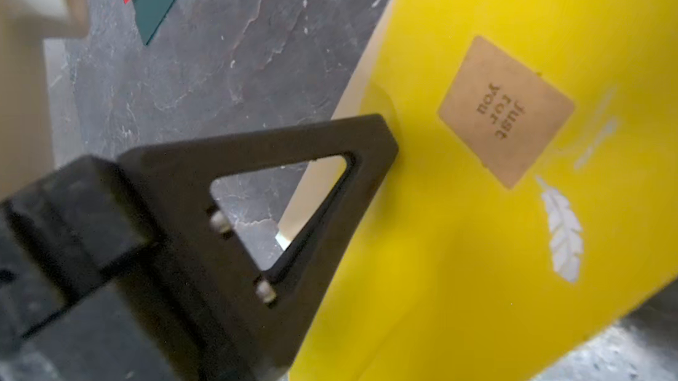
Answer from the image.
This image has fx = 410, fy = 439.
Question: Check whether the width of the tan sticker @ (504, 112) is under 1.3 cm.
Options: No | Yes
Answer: No

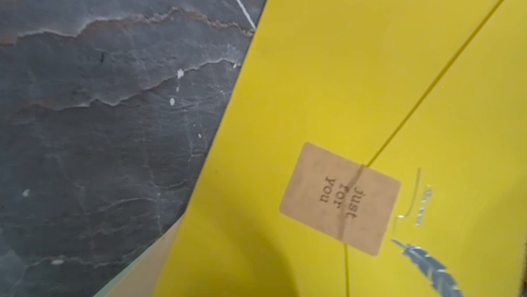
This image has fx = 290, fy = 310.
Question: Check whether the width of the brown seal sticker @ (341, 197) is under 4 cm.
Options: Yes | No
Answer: Yes

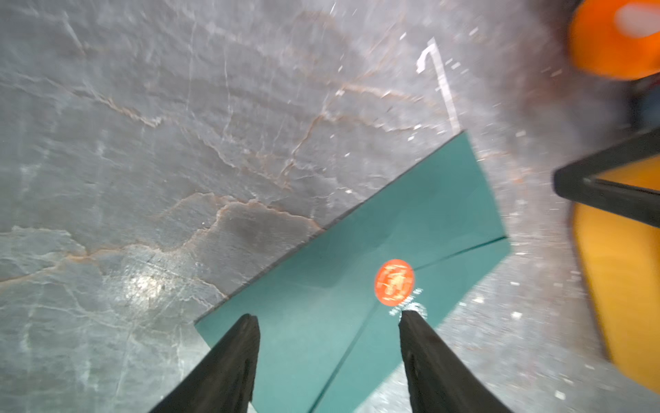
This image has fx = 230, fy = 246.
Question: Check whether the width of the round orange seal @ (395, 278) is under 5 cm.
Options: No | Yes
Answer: Yes

